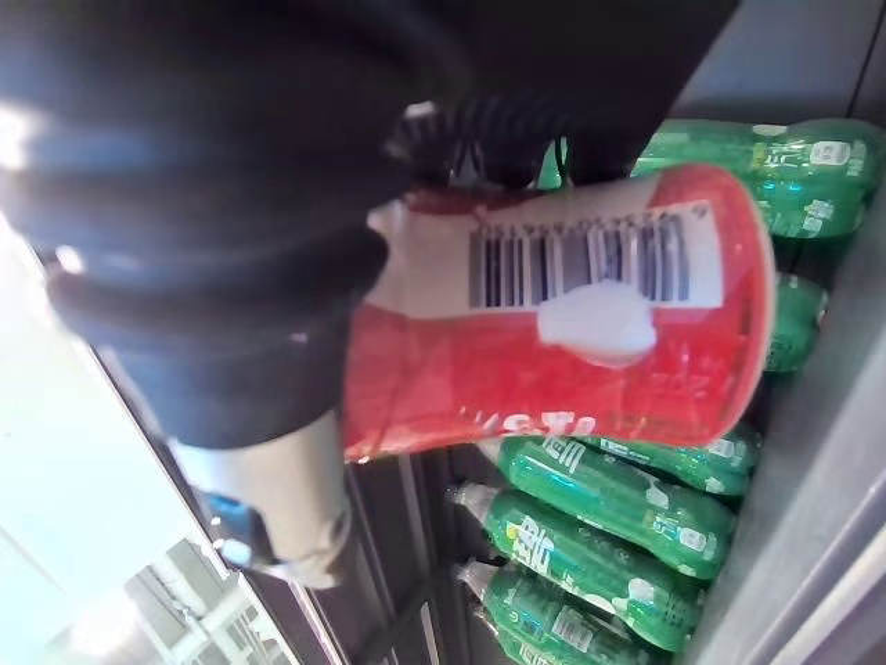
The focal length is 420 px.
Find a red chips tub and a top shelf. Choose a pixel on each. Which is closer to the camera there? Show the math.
Red chips tub: at (554, 319), depth ≈ 8.2 cm
Top shelf: at (817, 554), depth ≈ 12.4 cm
Comparison: 8.2 < 12.4
Closer: red chips tub
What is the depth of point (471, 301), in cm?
8.4
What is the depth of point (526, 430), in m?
0.090
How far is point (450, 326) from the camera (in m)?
0.084
